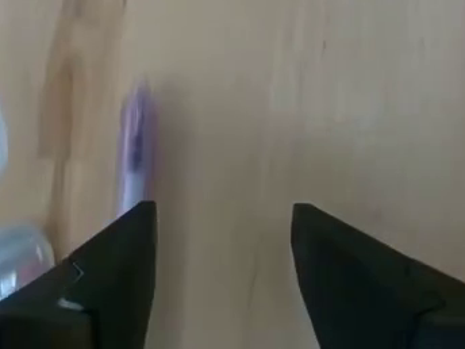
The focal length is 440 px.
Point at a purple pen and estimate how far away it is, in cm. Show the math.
Pixel: (137, 111)
Opposite edges: (119, 149), (152, 151)
Size in pixels = √((152 − 119)² + (151 − 149)²) = 33 px
Real size ≈ 1.0 cm
Distance from the camera = focal length × real size / size in pixels = 440 × 1.0 / 33 = 13.3 cm
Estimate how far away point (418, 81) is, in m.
0.115
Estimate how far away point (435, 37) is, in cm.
11.4
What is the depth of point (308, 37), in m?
0.121
